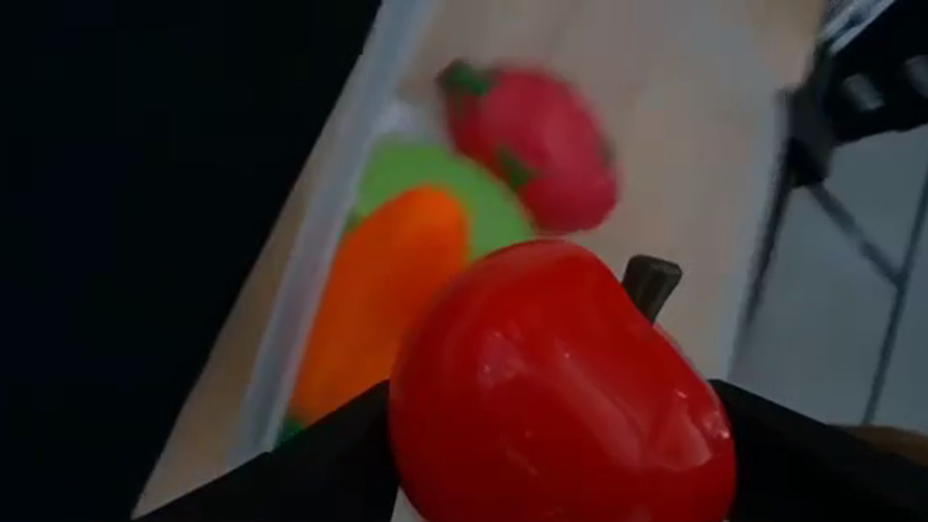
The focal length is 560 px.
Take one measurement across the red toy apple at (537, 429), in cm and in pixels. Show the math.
True size ≈ 4.8 cm
Edges: (405, 491), (686, 361)
Size in the image = sqrt((686 - 405)^2 + (491 - 361)^2) = 310 px
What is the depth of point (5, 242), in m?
0.150
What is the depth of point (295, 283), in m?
0.192
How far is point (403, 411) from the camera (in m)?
0.085
